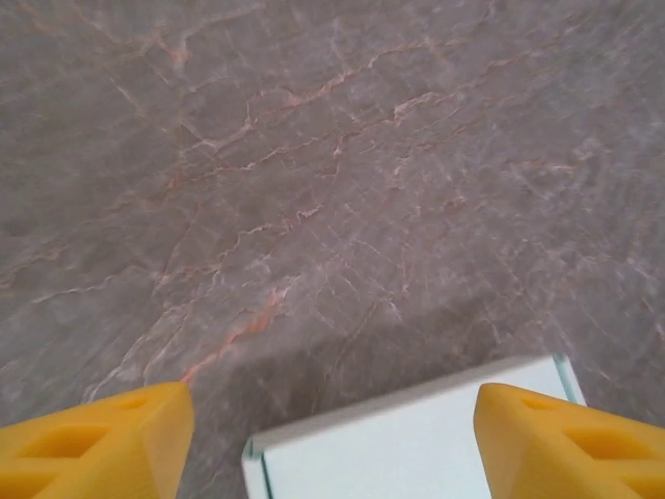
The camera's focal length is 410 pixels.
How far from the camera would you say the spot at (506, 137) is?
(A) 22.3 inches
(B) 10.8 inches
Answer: (B) 10.8 inches
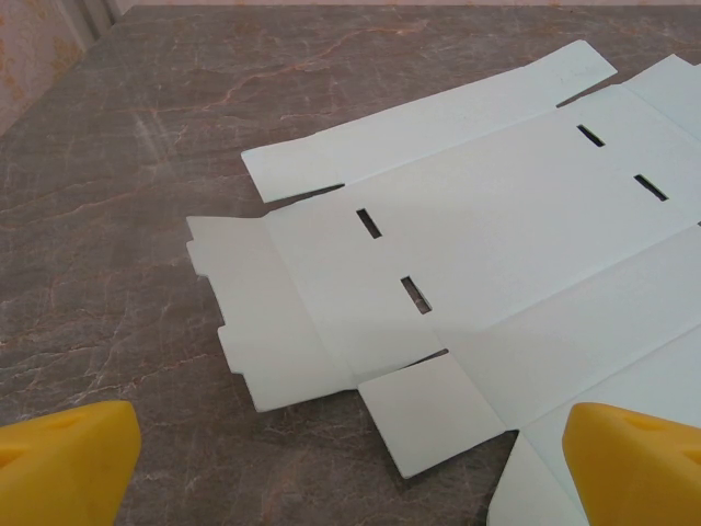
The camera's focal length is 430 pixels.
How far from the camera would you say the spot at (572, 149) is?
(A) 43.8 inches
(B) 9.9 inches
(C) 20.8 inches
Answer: (B) 9.9 inches
